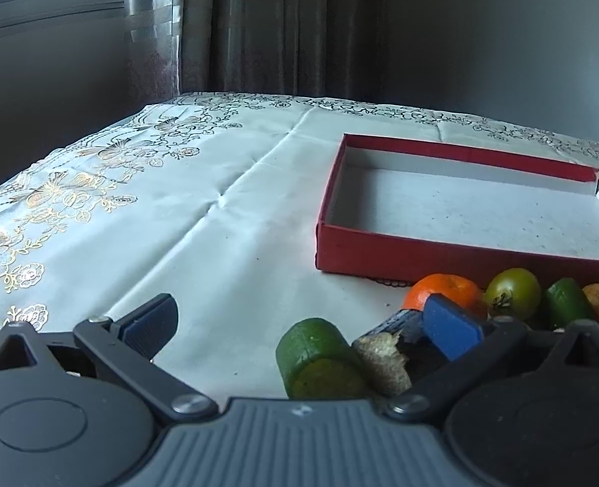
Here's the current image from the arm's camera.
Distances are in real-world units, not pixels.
A straight line from the point at (378, 335) to the point at (536, 104) would be 45 in long.
The distance between the lens and the point at (144, 244) is 10 in.
The nearer to the camera, of the point at (446, 327) and the point at (378, 335), is the point at (446, 327).
The estimated depth of the point at (116, 37) from the camera is 27 in.
The point at (536, 104) appears at a camera distance of 37 in.
The image puts the point at (293, 57) at a depth of 35 in.
The z-distance from the camera to the point at (272, 366) is 7 in.
The point at (272, 366) and the point at (293, 57) are 35 in apart.
